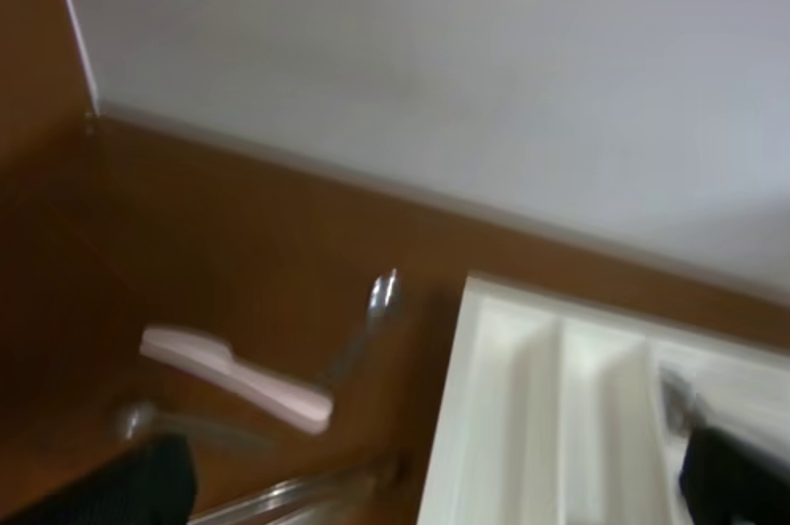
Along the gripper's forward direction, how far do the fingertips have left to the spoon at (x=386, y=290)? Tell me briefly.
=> 39.9 centimeters.
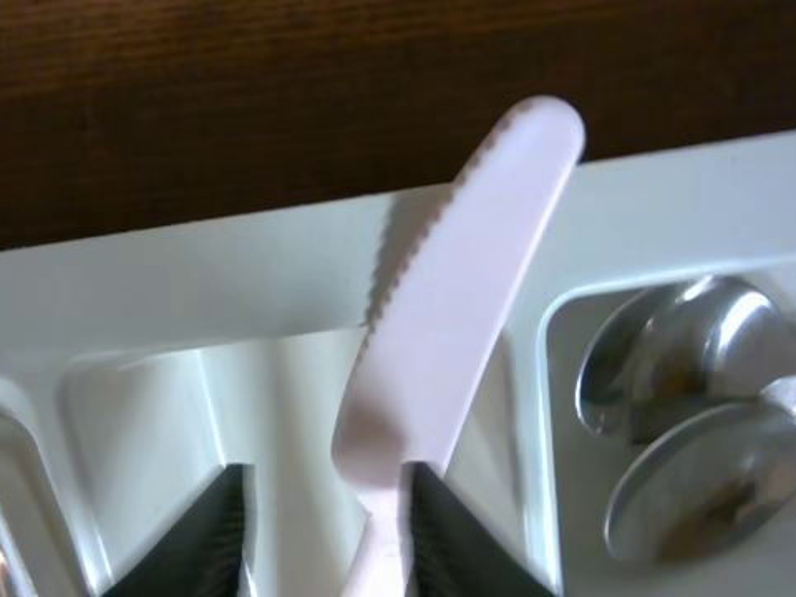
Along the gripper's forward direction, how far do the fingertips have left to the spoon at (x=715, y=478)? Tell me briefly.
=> 2.7 centimeters.
